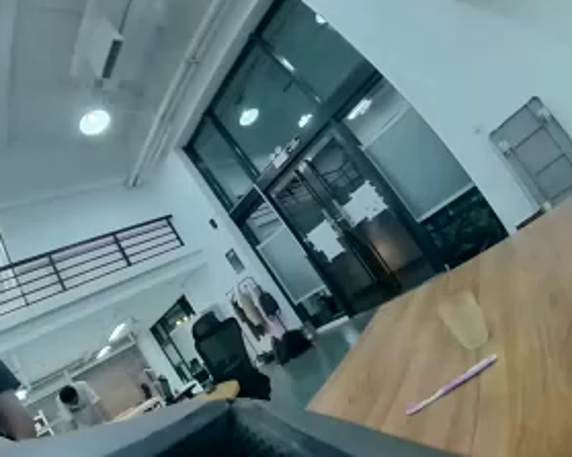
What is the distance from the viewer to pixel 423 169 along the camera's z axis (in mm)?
3409

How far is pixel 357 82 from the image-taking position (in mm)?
3468

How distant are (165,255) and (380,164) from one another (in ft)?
11.465

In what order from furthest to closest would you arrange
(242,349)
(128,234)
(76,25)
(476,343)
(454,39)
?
(128,234) > (76,25) > (454,39) > (242,349) > (476,343)

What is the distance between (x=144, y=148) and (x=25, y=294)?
2.988 meters

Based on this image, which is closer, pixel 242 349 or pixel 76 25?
pixel 242 349

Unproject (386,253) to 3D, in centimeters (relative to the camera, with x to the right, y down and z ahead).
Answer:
(126.8, 29.8, 386.9)

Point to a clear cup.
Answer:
(462,324)

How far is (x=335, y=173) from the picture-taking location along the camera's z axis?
13.145 ft

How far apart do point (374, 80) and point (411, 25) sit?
756 millimetres

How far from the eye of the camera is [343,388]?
720mm

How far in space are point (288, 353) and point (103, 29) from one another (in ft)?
15.895

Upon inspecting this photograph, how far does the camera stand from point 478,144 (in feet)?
9.114

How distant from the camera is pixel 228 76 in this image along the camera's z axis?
14.844ft

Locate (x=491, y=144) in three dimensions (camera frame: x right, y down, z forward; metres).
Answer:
(1.940, -0.803, 2.703)

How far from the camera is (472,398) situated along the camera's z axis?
0.395 m

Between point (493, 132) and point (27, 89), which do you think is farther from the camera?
point (27, 89)

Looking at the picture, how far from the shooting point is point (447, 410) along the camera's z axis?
405 mm

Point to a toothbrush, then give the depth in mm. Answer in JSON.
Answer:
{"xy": [450, 386], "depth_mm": 457}
